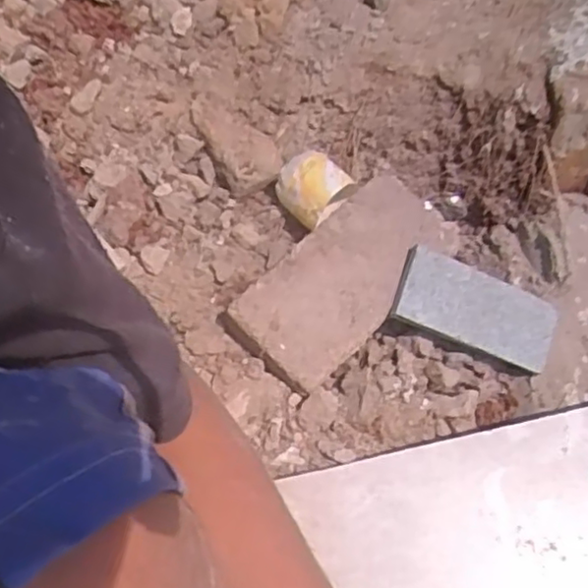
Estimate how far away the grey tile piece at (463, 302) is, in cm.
60.8
